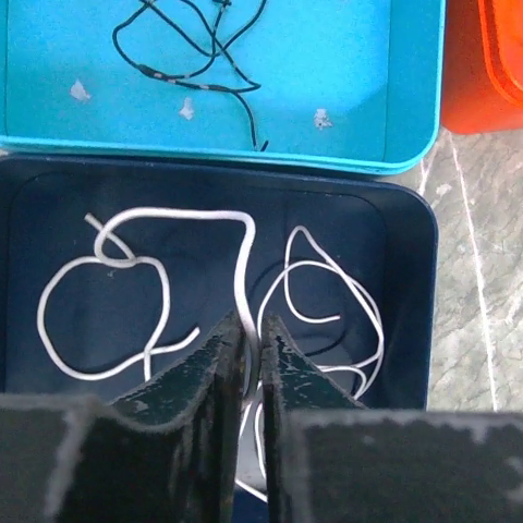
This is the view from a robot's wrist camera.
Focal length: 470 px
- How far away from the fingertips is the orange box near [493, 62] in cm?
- 15.1 centimetres
